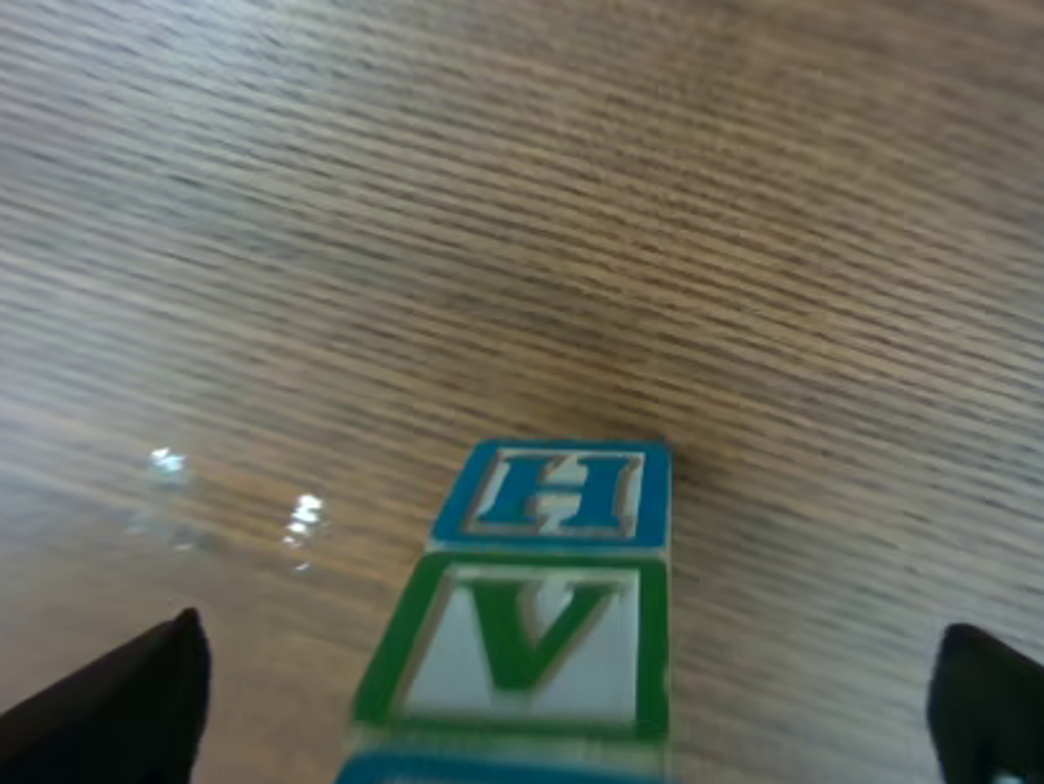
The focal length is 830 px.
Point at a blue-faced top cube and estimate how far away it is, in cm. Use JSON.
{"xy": [552, 494], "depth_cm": 11.1}
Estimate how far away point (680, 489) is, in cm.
12.9
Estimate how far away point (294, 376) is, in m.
0.128
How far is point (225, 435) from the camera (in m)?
0.133
